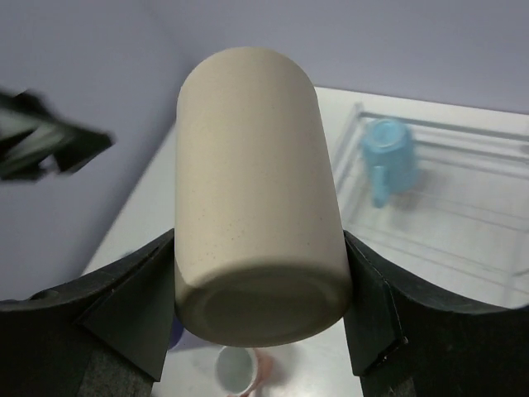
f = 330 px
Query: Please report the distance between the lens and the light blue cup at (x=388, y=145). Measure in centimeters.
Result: Approximately 43.6 centimeters.
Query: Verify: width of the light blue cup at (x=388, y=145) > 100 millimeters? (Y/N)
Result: N
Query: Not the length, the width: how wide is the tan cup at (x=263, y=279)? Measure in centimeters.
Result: I'd say 6.1 centimeters.
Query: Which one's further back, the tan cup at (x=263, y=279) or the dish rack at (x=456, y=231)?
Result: the dish rack
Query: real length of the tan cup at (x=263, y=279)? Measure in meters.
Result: Probably 0.132 meters.
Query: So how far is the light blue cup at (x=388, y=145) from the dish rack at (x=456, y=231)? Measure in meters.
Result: Estimated: 0.189 meters.
